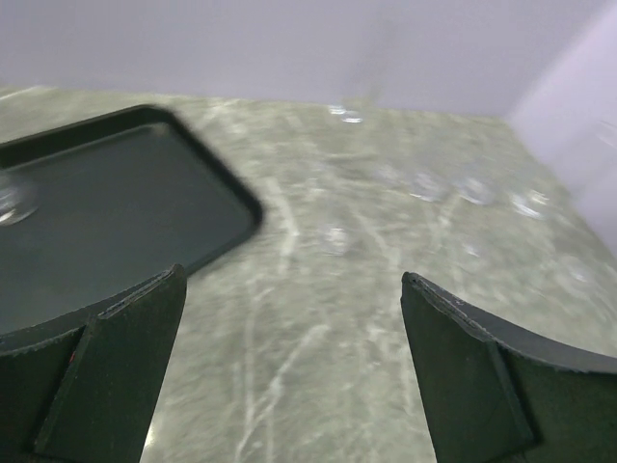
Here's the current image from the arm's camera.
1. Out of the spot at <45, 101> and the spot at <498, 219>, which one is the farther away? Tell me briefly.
I think the spot at <498, 219>.
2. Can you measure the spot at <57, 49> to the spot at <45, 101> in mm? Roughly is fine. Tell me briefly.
Best guess: 66 millimetres.
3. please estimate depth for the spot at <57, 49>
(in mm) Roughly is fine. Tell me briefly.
Estimated at 464 millimetres.
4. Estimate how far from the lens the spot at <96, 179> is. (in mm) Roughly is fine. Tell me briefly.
The depth is 441 millimetres.
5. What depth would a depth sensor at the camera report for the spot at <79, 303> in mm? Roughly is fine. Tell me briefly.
Close to 360 millimetres.
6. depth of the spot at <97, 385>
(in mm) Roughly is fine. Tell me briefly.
Its depth is about 89 millimetres.
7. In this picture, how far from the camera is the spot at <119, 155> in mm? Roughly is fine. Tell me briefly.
I'd say 471 millimetres.
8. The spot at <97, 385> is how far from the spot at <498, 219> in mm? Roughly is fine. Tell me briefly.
I'd say 693 millimetres.
